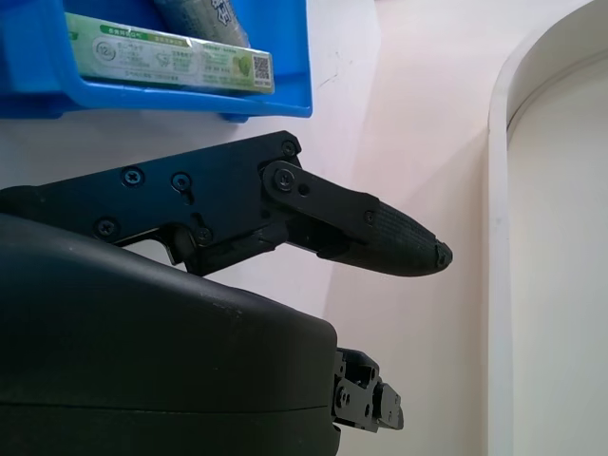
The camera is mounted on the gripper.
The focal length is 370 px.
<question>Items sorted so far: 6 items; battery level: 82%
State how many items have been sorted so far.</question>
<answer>So far, 6 items have been sorted.</answer>
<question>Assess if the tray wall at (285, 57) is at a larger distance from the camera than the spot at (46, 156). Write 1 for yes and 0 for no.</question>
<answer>1</answer>
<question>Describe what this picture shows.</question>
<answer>A black robotic gripper reaches over a pale surface, with a blue bin holding a green and white box at the top left and a white curved-edged tray on the right.</answer>
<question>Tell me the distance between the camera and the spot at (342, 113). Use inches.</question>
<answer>25.4</answer>
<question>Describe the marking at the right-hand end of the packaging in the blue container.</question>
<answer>It has a square QR code printed on it.</answer>
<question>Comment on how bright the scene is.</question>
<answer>Fairly bright, with soft light.</answer>
